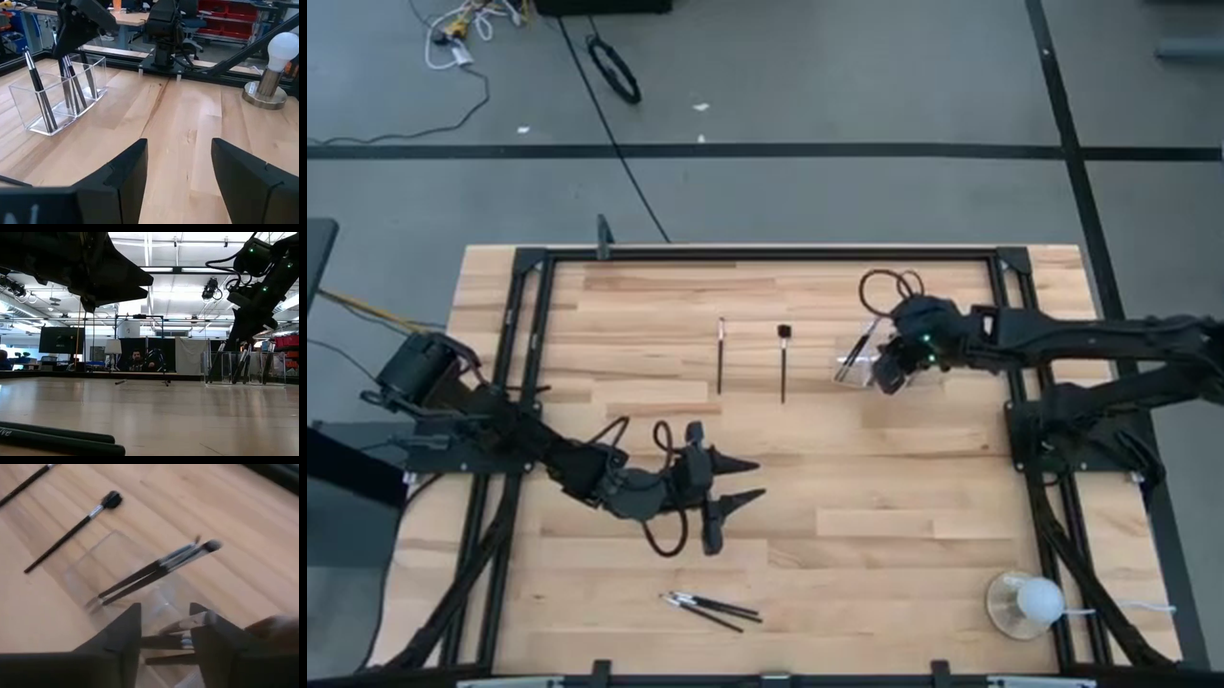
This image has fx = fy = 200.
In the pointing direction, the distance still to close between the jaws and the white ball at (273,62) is 333 millimeters.
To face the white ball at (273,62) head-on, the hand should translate 219 millimeters right and 14 millimeters up.
